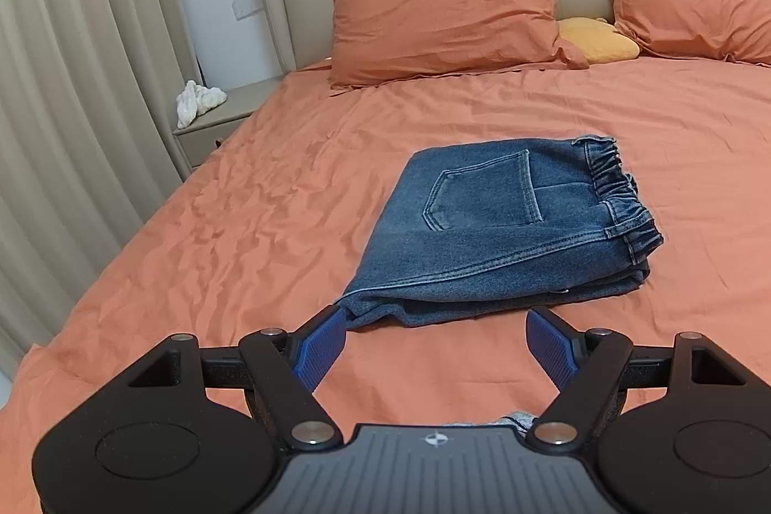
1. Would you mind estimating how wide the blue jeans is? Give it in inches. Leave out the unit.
11.6
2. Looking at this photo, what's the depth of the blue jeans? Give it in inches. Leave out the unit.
16.8
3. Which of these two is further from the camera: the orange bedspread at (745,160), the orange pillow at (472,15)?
orange pillow
